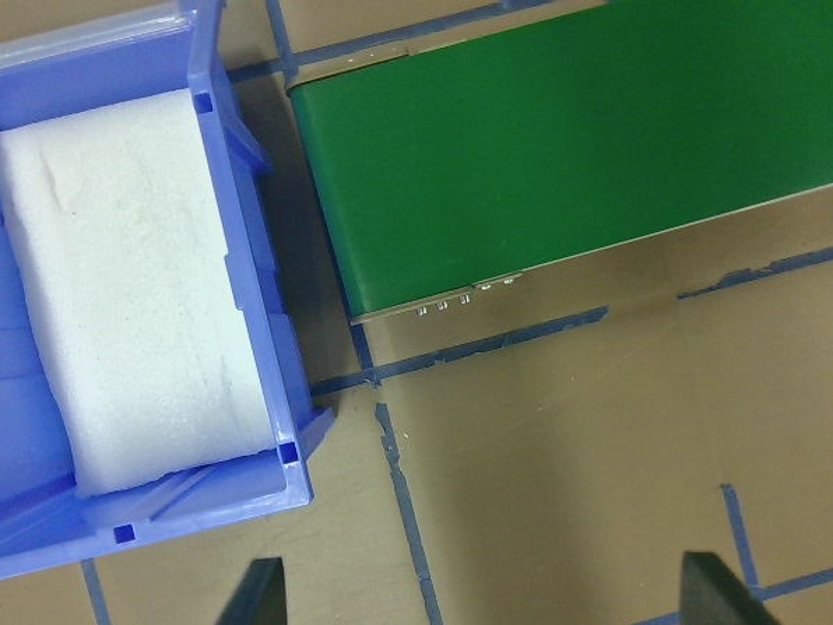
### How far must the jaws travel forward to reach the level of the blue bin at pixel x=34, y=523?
Approximately 233 millimeters.

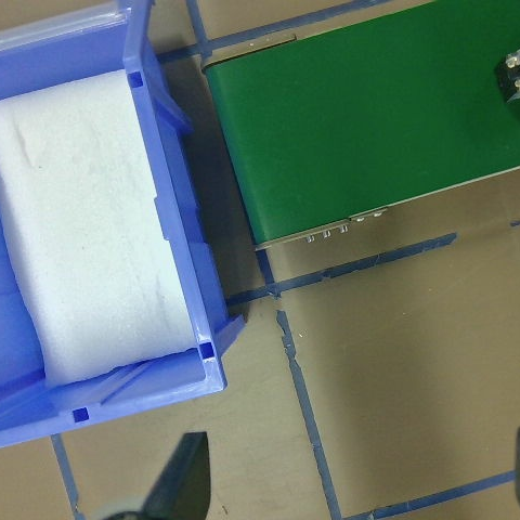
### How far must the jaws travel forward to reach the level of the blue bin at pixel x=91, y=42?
Approximately 272 millimeters.

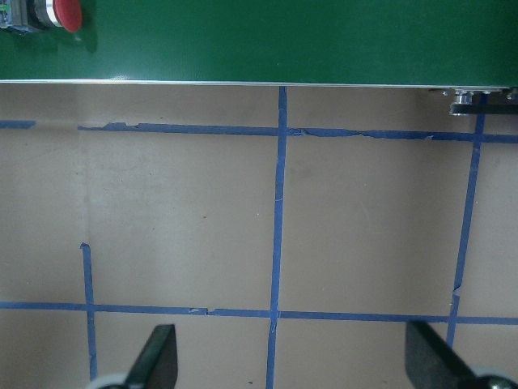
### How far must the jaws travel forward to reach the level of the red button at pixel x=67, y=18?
Approximately 214 millimeters.

